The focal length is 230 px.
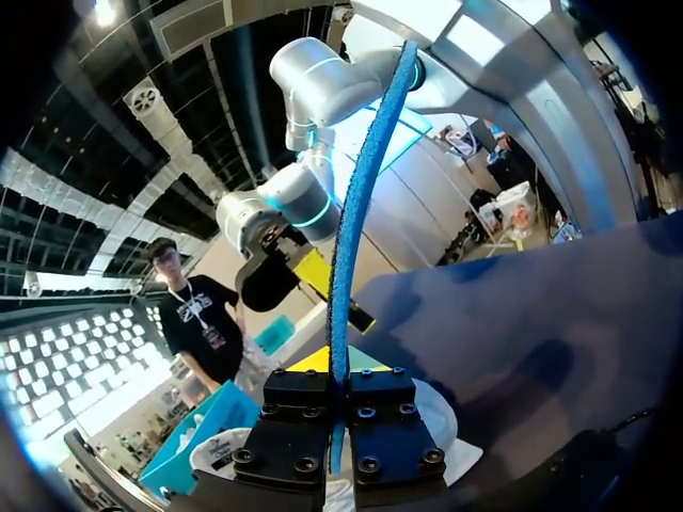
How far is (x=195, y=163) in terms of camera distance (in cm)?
368.7

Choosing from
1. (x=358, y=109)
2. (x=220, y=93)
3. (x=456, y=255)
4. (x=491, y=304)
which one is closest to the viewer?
(x=491, y=304)

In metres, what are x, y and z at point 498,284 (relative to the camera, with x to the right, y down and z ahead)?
(0.249, 0.036, 0.289)

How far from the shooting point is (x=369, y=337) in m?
0.511

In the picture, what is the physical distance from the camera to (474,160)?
2.173m

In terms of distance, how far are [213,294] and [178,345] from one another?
36.9cm

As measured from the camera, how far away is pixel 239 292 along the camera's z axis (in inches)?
9.91

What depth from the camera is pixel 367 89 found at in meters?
0.300

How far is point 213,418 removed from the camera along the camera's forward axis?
1.147 feet

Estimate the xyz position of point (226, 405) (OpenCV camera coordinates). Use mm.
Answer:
(-288, 368, 436)

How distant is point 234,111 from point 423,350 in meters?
4.968

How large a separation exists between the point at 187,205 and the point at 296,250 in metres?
6.182

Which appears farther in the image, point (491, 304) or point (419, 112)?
point (419, 112)

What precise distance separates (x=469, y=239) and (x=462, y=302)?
2387 mm

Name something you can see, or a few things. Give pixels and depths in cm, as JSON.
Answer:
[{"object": "insole", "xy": [358, 204], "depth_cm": 6.8}]

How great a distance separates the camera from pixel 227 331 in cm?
109.8

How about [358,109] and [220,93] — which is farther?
[220,93]

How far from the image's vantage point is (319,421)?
6.2 cm
